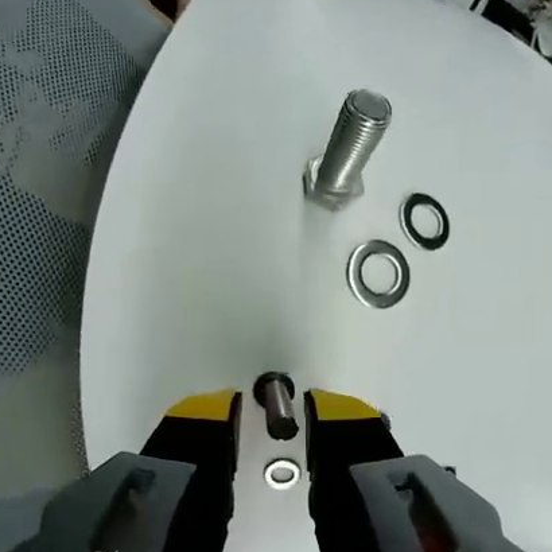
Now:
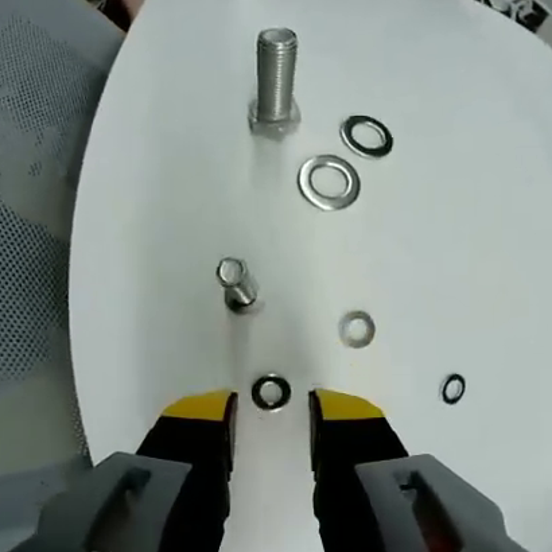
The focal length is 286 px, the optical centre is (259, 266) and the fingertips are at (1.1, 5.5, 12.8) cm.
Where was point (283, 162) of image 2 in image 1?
[334, 238]
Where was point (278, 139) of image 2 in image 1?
[332, 210]
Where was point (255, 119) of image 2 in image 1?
[312, 182]
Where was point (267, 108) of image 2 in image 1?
[330, 178]
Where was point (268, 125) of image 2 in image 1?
[326, 196]
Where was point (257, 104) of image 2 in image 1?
[319, 167]
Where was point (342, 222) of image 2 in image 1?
[382, 319]
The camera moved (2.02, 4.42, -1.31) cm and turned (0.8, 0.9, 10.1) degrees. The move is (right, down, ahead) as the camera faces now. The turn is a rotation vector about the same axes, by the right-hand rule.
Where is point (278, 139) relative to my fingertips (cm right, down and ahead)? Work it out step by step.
Same point in image 1: (332, 210)
Lens distortion: too large to triangulate
Depth by eye ≈ 16.4 cm
Right of the camera ≈ 1.1 cm
Down from the camera ≈ -7.9 cm
Offset = (right, down, depth) − fingertips = (1.1, -7.9, 16.4) − (1.1, 5.5, 12.8) = (0.0, -13.4, 3.6) cm
Between the fingers? no
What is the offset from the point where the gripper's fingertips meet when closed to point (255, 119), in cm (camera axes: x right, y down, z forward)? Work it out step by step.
Same point in image 1: (312, 182)
Lens distortion: too large to triangulate
Depth by eye ≈ 16.0 cm
Right of the camera ≈ -0.3 cm
Down from the camera ≈ -9.2 cm
Offset = (right, down, depth) − fingertips = (-0.3, -9.2, 16.0) − (1.1, 5.5, 12.8) = (-1.4, -14.7, 3.2) cm
Between the fingers? no
